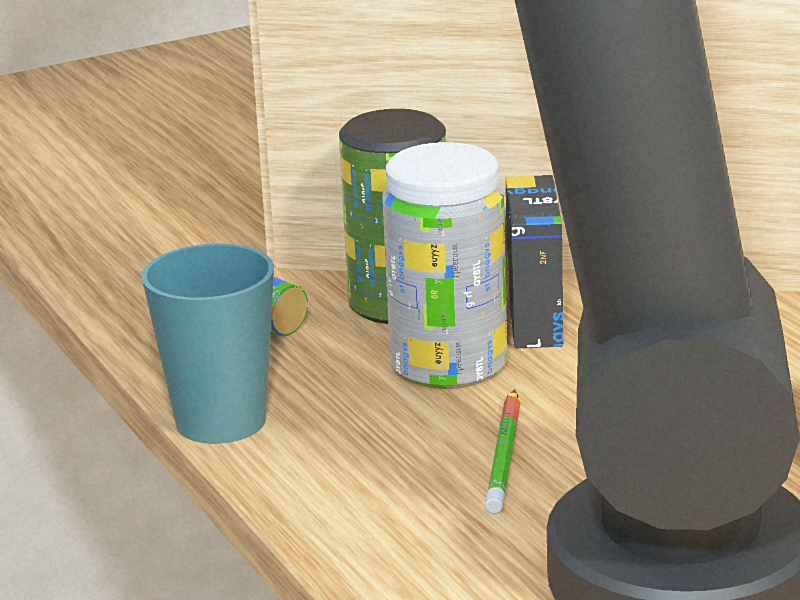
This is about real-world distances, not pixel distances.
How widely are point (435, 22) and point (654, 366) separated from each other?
17.12 inches

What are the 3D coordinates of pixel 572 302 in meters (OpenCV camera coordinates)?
(0.109, 0.002, 1.409)

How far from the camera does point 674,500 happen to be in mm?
1034

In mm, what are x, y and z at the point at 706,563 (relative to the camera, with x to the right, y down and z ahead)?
(147, 126, 1067)

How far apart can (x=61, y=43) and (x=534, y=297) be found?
0.664 m

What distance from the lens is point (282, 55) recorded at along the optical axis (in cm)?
140.8

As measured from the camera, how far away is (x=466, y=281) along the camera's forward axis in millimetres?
1277

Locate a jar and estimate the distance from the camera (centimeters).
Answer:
[445,265], 127.0 centimeters

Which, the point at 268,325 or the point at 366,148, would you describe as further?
the point at 366,148

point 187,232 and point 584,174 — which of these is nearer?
point 584,174

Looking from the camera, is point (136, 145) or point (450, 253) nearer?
point (450, 253)

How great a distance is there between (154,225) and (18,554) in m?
0.578

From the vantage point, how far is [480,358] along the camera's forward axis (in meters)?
1.302

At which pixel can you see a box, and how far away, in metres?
(534,261), 1.329 metres

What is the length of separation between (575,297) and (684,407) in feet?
1.335

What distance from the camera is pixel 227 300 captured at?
3.987ft

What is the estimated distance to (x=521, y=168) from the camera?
141.0 centimetres

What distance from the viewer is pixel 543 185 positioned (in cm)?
137.0

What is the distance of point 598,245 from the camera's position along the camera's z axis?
3.304 feet
